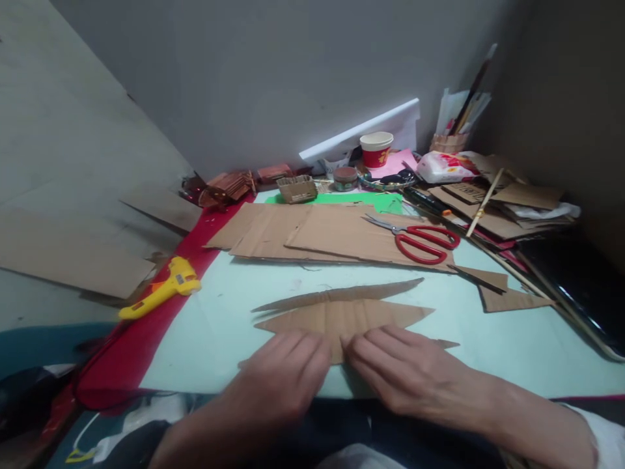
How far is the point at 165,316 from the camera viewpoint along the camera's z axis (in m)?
0.315

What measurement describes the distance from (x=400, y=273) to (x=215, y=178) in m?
0.509

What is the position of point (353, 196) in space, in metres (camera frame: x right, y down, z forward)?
(0.098, -0.119, 0.479)

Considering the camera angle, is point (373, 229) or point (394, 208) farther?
point (394, 208)

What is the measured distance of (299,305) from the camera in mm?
274

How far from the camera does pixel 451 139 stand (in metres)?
0.423

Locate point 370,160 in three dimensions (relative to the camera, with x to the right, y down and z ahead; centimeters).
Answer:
(14.4, -24.5, 49.5)

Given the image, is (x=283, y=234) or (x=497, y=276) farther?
(x=283, y=234)

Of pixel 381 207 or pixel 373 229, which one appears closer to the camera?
pixel 373 229

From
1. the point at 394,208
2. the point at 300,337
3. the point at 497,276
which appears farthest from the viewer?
the point at 394,208

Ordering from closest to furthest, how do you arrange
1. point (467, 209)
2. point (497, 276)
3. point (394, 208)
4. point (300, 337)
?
point (300, 337) → point (497, 276) → point (467, 209) → point (394, 208)

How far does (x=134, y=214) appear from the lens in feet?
4.203

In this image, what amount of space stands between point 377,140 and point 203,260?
19.72 inches

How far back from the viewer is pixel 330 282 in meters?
0.309

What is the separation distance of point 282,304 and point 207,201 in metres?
0.401

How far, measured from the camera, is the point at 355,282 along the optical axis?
301mm

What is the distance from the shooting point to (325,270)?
1.075 feet

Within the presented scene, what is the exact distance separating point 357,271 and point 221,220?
0.369 meters

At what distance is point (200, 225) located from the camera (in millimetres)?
501

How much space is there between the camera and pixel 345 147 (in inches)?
19.85

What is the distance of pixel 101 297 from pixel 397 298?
1.492 metres

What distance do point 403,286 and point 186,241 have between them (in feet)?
1.475

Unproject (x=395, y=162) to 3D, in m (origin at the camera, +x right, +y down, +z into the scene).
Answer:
(0.216, -0.249, 0.518)
